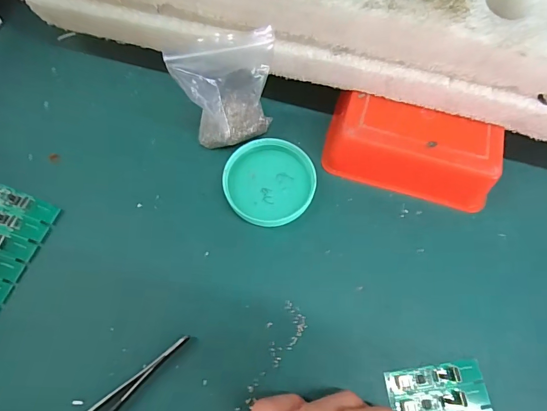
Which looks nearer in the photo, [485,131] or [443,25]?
[443,25]

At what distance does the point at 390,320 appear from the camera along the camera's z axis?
0.24 m

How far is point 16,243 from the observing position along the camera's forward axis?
0.25 metres

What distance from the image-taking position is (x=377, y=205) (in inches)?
10.67

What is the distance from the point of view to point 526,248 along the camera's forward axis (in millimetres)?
258

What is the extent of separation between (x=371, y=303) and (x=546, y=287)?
13.1cm

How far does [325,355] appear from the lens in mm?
232

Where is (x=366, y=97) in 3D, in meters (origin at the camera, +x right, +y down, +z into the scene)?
(0.069, -0.079, 0.261)

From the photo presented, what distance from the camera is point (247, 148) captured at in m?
0.28

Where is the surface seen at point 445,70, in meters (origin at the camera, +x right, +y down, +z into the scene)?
(0.111, -0.087, 0.226)

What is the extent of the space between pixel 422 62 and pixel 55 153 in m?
0.27

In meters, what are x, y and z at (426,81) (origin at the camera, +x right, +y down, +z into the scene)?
(0.101, -0.081, 0.232)

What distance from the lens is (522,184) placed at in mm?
270

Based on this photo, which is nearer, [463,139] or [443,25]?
[443,25]

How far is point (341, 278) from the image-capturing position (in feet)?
0.82

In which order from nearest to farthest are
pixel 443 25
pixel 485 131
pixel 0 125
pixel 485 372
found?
pixel 443 25, pixel 485 372, pixel 485 131, pixel 0 125

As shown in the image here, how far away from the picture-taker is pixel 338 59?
0.24 m

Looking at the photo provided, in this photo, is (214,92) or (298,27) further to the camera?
(214,92)

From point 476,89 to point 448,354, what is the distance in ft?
0.57

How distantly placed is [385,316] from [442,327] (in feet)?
0.13

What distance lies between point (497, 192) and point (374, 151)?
0.11 meters

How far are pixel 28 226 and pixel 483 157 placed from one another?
1.027ft

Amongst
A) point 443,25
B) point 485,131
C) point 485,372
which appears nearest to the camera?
point 443,25
